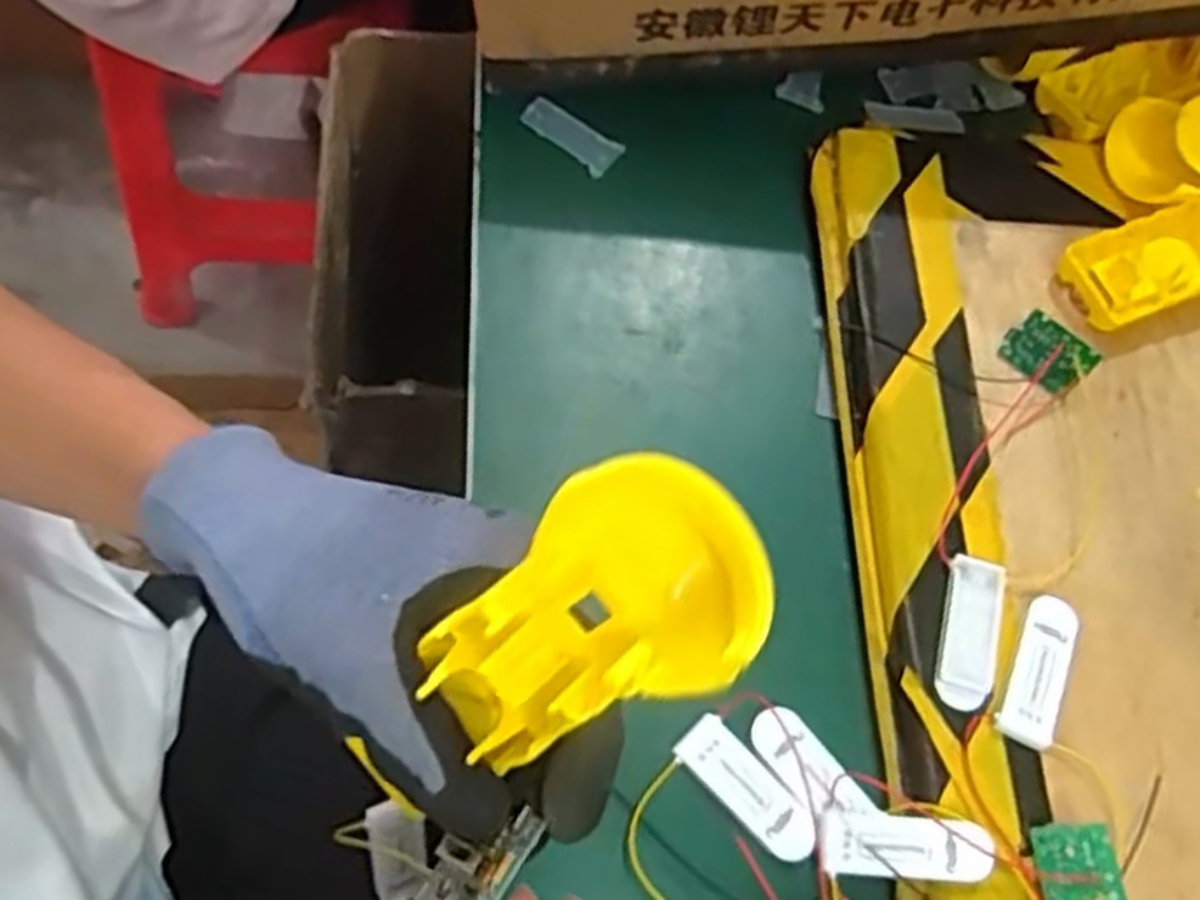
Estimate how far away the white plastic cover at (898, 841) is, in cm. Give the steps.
Endpoints: (819, 841), (996, 854)
Real size: about 6.1 cm
Size in the image = sqrt((996 - 819)^2 + (854 - 841)^2) = 177 px
Focal length: about 1080 px
Distance from the camera = focal length * real size / size in the image = 1080 * 6.1 / 177 = 37.2 cm
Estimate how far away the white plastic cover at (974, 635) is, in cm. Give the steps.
Endpoints: (981, 559), (960, 715)
Real size: about 5.9 cm
Size in the image = sqrt((981 - 960)^2 + (715 - 559)^2) = 157 px
Distance from the camera = focal length * real size / size in the image = 1080 * 5.9 / 157 = 40.6 cm
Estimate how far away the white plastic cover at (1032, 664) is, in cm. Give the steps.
Endpoints: (1057, 597), (1020, 745)
Real size: about 5.8 cm
Size in the image = sqrt((1057 - 1020)^2 + (745 - 597)^2) = 153 px
Distance from the camera = focal length * real size / size in the image = 1080 * 5.8 / 153 = 40.9 cm
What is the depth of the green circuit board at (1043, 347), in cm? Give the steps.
Endpoints: (1010, 328), (1084, 379)
Real size: about 3.8 cm
Size in the image = sqrt((1084 - 1010)^2 + (379 - 328)^2) = 90 px
Distance from the camera = focal length * real size / size in the image = 1080 * 3.8 / 90 = 45.6 cm
